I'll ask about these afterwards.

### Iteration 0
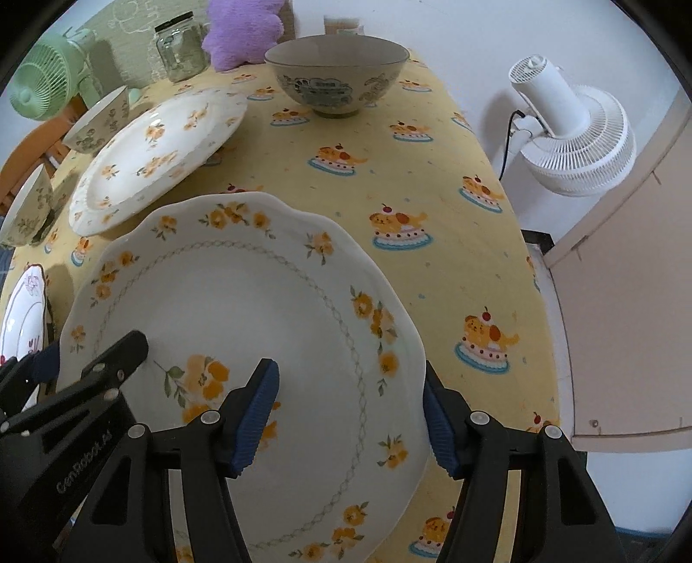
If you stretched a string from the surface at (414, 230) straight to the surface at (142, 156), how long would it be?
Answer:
284mm
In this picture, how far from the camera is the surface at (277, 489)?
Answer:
101mm from the camera.
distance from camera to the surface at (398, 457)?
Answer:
The depth is 88mm.

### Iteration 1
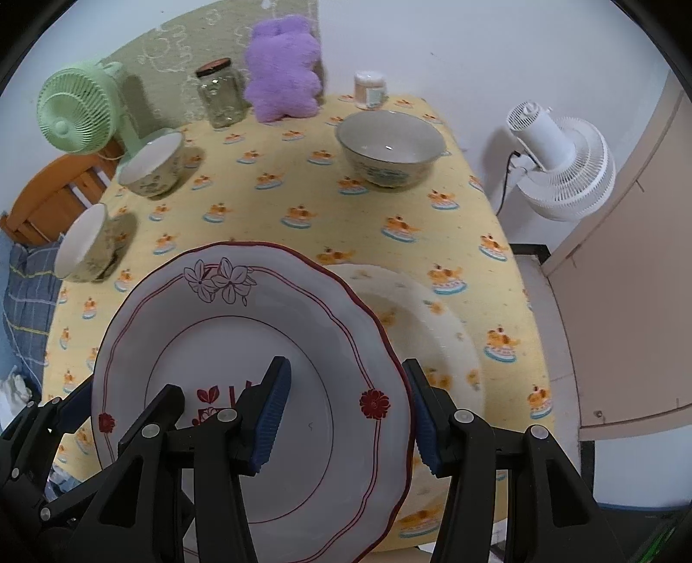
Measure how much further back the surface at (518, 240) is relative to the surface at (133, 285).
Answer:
Approximately 737mm.
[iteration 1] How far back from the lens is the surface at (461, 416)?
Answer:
74mm.

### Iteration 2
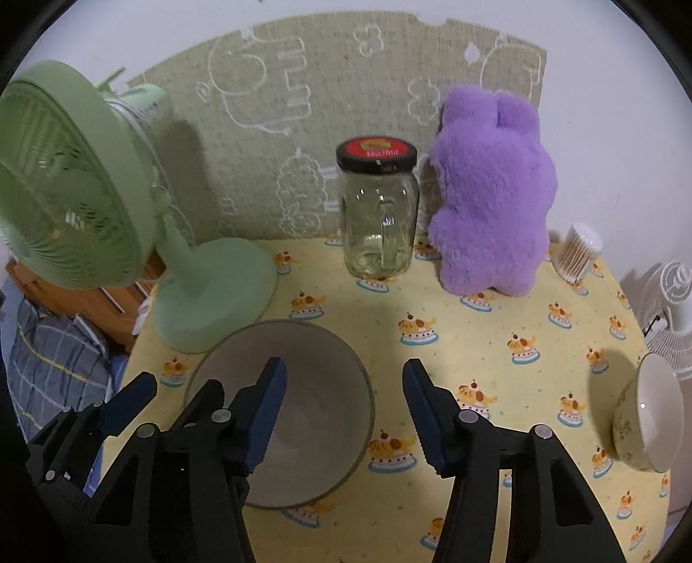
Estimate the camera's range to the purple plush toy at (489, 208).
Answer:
204mm from the camera.
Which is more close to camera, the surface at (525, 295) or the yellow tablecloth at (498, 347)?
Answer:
That would be the yellow tablecloth at (498, 347).
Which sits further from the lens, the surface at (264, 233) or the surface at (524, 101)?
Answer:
It's the surface at (264, 233).
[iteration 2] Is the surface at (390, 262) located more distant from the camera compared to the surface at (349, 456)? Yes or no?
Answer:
Yes
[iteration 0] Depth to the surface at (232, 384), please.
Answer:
It's about 122mm away.

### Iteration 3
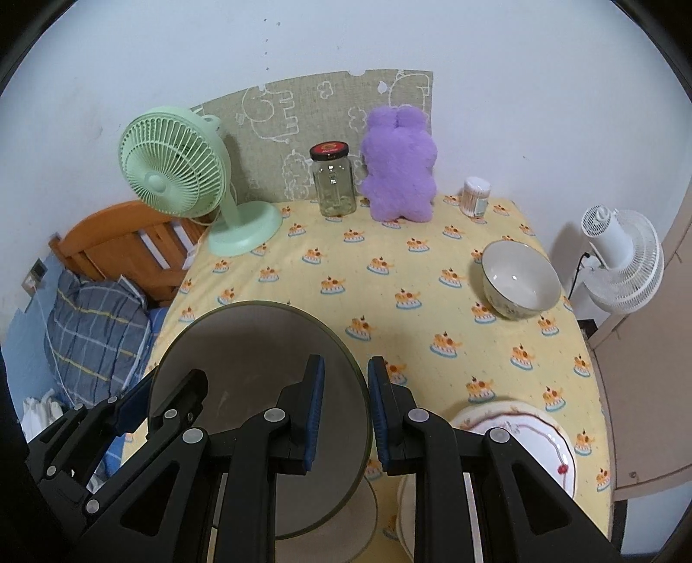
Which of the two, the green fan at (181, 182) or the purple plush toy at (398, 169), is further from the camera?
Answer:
The purple plush toy is more distant.

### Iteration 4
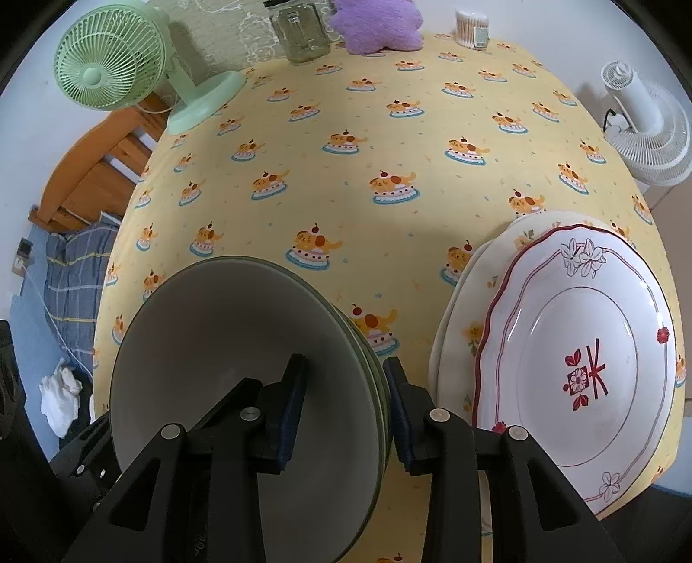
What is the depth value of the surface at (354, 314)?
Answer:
178mm.
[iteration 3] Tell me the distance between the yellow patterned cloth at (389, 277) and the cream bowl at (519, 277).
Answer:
I get 205mm.
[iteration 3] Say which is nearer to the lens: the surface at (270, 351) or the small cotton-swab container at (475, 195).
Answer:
The surface at (270, 351) is nearer.
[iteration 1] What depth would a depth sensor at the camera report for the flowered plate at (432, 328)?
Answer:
About 198mm from the camera.
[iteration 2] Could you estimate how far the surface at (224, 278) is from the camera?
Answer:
That's 285mm.
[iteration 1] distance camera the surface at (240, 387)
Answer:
About 124mm.
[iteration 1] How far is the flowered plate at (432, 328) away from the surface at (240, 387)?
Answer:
144mm or so.
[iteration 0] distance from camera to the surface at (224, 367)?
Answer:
It's roughly 124mm from the lens.
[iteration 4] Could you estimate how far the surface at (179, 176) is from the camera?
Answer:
Its depth is about 278mm.
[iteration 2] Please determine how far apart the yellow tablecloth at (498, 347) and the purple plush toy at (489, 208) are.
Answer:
That's roughly 132mm.
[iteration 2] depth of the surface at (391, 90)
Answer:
Looks like 208mm.
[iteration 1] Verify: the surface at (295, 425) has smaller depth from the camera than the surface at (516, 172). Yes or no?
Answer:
Yes
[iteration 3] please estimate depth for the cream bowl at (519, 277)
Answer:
Depth: 337mm.
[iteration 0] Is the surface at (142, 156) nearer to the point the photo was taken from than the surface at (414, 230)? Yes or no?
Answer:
No
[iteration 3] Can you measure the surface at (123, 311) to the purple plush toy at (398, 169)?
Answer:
The distance is about 970mm.
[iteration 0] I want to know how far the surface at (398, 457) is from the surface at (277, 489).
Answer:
Roughly 63mm.
